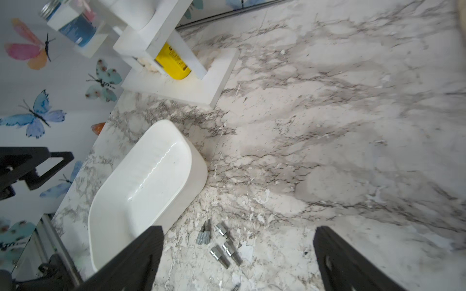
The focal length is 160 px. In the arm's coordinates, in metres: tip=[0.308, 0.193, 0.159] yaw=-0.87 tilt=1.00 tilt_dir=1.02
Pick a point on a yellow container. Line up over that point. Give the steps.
Yellow container: at (169, 59)
Where the gripper would land: (284, 234)
Offset right in the image ~ -0.199 m
Offset up in the image ~ 0.329 m
Image right, in the arm's axes = (cos(yaw), sin(yaw)) = (cos(-0.87), sin(-0.87)) = (0.645, -0.764)
Image up, in the arm's axes = (-sin(yaw), cos(yaw)) = (0.764, 0.645)
Move = offset right * image right + offset up * image up = -0.199 * (0.645, -0.764) + 0.329 * (0.764, 0.645) = (0.123, 0.364) m
New position = tip + move = (0.308, 0.193) + (0.123, 0.364) = (0.431, 0.557) m
Distance to move = sqrt(0.123**2 + 0.364**2) = 0.384 m
Lined up before moving (within 0.02 m)? 0.384 >= 0.02, so no
